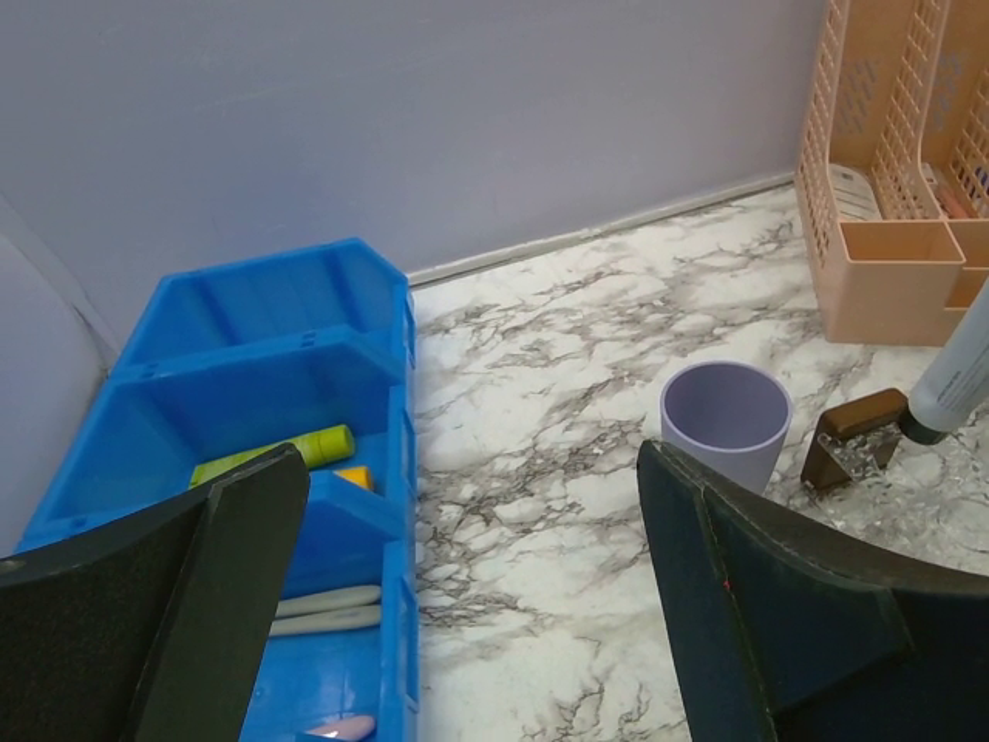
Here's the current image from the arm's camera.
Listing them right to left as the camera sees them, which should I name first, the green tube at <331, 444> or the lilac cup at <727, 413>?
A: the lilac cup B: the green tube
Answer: A: the lilac cup
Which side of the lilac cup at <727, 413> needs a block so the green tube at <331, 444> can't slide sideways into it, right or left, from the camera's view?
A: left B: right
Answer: A: left
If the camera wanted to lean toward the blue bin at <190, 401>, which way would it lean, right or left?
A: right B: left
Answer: B: left
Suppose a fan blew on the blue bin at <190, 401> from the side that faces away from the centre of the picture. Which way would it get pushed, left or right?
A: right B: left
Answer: A: right
